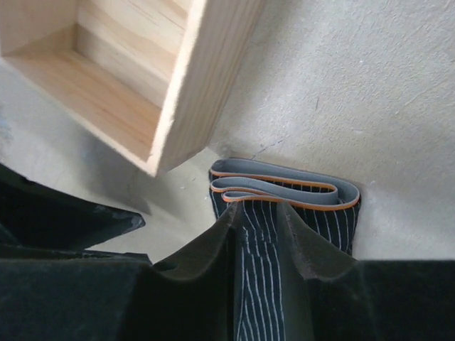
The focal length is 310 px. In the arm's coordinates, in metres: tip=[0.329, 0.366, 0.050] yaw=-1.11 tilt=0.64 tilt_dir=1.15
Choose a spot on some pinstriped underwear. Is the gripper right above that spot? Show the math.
Pinstriped underwear: at (258, 184)
Where the gripper would land: (275, 190)
Offset right in the image ≈ -0.009 m
Offset up in the image ≈ 0.001 m
Image right, in the arm's axes = (cos(yaw), sin(yaw)) = (cos(-1.11), sin(-1.11)) = (0.445, -0.896)
Image up, in the arm's axes = (-sin(yaw), cos(yaw)) = (0.896, 0.445)
Move = offset right · image right + offset up · image up = -0.009 · (0.445, -0.896) + 0.001 · (0.896, 0.445) = (-0.003, 0.009) m
New position = tip + move = (0.329, 0.366) + (-0.003, 0.009) = (0.326, 0.375) m
Distance to move = √((-0.003)² + 0.009²) = 0.009 m
Lined up (within 0.02 m)? 0.009 < 0.02, so yes
